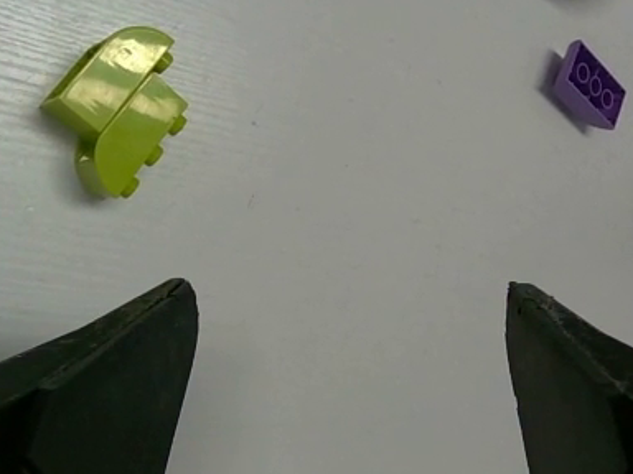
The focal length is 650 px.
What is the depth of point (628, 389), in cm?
8.5
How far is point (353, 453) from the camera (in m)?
0.357
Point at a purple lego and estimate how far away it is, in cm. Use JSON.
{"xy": [587, 89], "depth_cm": 43.3}
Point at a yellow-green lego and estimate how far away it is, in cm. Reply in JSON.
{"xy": [114, 101], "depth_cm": 24.0}
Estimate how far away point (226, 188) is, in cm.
30.2
